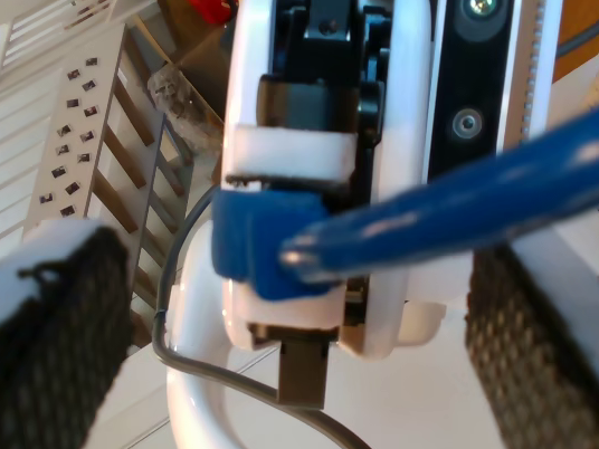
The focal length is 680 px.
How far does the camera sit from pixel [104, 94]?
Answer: 139.0 inches
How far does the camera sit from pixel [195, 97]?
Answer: 139.3 inches
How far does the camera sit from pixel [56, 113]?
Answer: 138.2 inches
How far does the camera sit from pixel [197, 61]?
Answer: 133.0 inches
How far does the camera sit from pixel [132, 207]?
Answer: 165.3 inches
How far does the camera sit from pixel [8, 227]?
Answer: 132.5 inches
